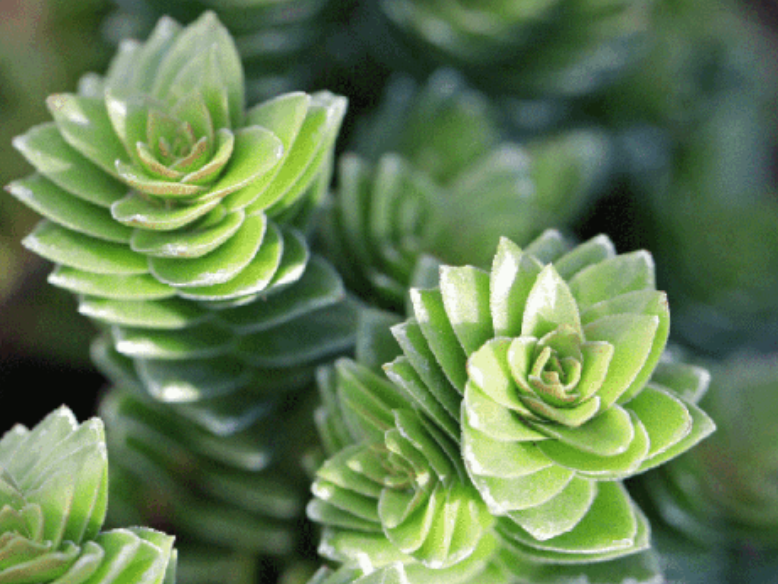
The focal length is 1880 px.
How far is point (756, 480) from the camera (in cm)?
16.5
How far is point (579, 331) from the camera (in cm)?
13.0
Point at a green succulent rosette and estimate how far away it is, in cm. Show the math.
Location: (191, 221)
Edges: (125, 43), (264, 416)
Apparent size = sqrt((264 - 125)^2 + (416 - 43)^2) = 398 px
Actual size ≈ 2.9 cm
Distance from the camera = focal length * actual size / apparent size = 1880 * 2.9 / 398 = 13.7 cm
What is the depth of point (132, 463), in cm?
15.5
